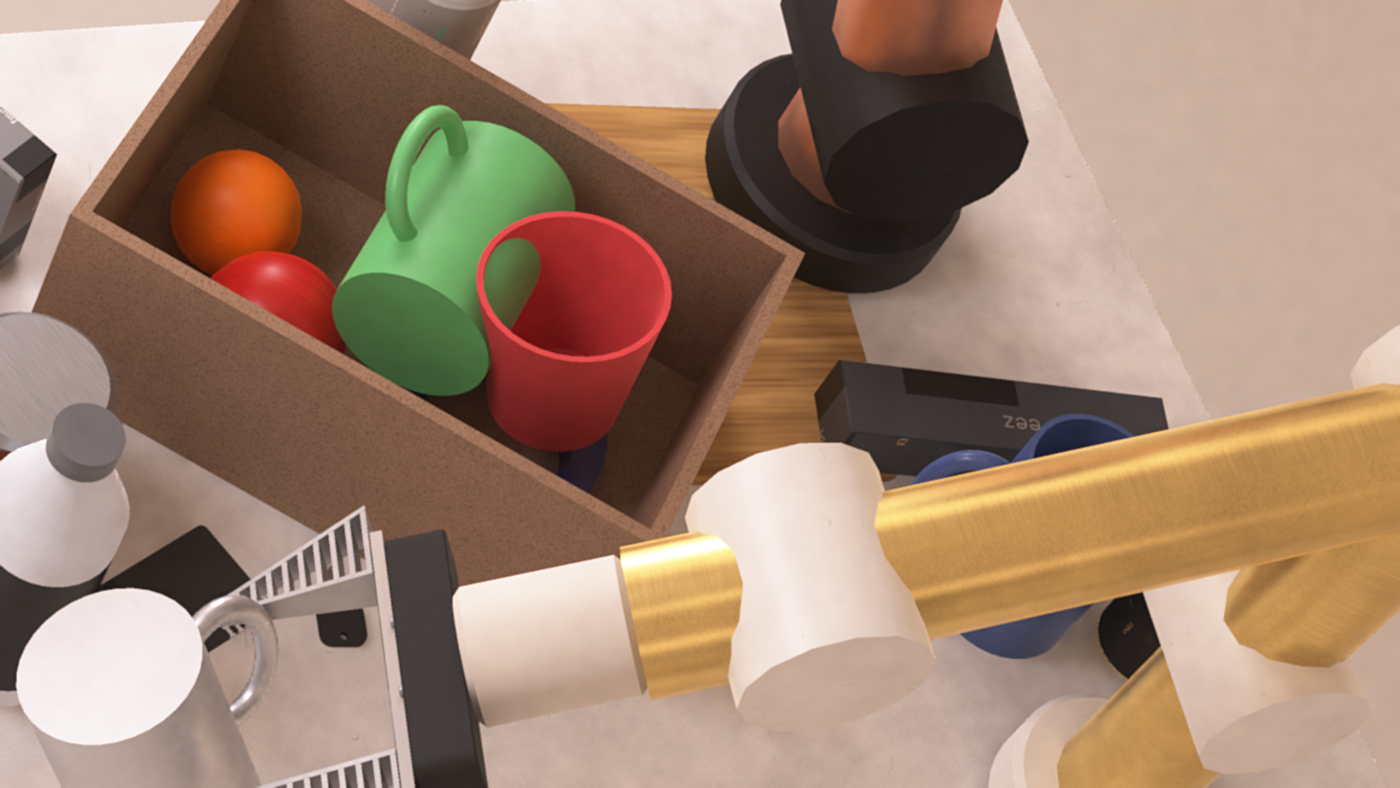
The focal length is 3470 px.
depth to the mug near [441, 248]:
1.59 m
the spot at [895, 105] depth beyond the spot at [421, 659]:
0.36 m
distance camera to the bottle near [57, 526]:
1.42 m
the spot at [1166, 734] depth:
1.59 m
